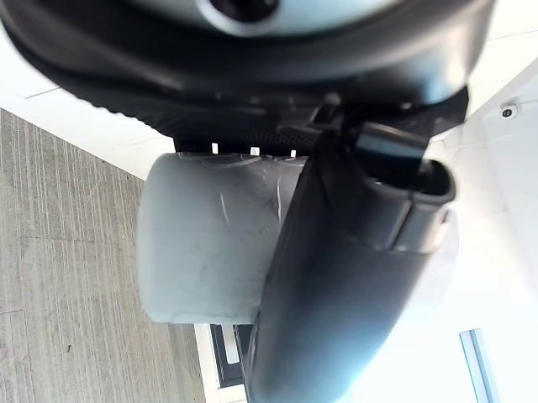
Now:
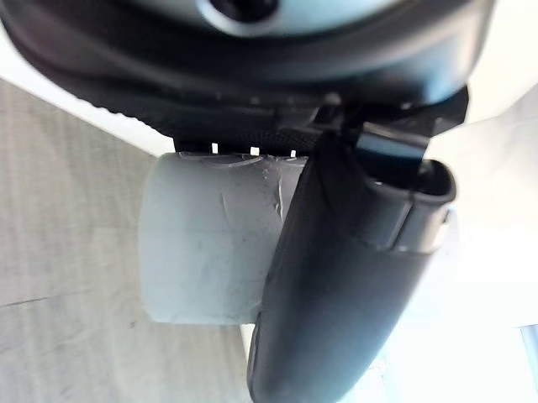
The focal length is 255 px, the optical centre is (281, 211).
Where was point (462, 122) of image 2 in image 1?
on the gripper
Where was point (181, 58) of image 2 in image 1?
on the gripper
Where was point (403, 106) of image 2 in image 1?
on the gripper
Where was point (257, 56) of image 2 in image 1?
on the gripper
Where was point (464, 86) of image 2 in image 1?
on the gripper
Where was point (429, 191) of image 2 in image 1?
on the gripper
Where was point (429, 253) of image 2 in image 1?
on the gripper
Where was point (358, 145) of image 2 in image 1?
on the gripper
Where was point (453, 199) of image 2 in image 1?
on the gripper
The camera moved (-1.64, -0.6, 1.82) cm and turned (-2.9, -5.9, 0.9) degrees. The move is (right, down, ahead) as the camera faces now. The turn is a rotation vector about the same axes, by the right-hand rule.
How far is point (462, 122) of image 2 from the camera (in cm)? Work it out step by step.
In image 1: it moves with the camera, so can't triangulate
Estimated depth ≈ 5.3 cm
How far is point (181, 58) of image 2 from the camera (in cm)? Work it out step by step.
In image 1: it moves with the camera, so can't triangulate
Estimated depth ≈ 4.4 cm
